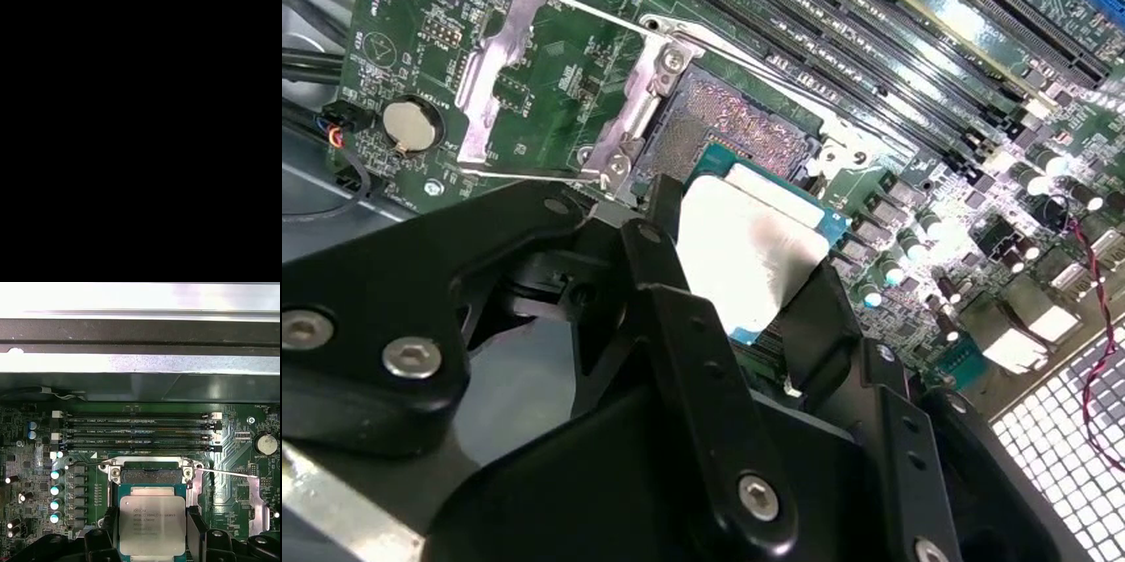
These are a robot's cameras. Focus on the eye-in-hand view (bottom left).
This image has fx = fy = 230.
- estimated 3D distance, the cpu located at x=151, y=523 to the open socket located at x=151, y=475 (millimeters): 78
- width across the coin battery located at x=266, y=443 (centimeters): 2.3
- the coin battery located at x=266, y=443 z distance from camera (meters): 0.224
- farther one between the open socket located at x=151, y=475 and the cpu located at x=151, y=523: open socket
